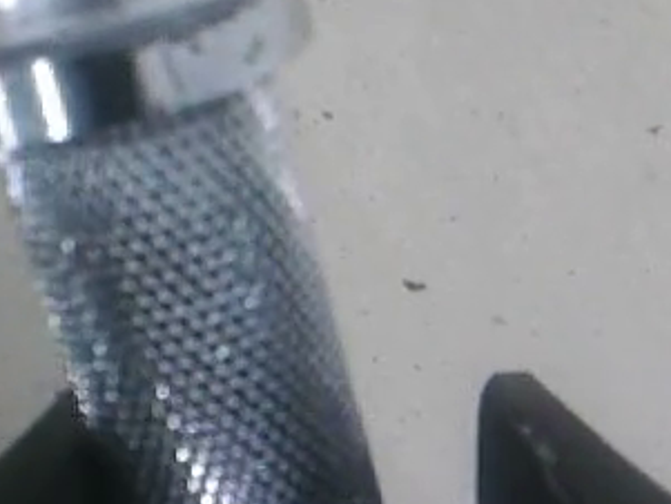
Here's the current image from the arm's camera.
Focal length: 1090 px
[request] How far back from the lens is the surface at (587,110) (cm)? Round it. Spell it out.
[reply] seventeen centimetres
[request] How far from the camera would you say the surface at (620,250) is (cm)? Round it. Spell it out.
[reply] eighteen centimetres
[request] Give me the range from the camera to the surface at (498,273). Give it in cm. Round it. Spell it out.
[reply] seventeen centimetres
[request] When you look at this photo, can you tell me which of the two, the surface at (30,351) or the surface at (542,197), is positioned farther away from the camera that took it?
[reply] the surface at (542,197)
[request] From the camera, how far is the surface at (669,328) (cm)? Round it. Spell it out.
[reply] nineteen centimetres
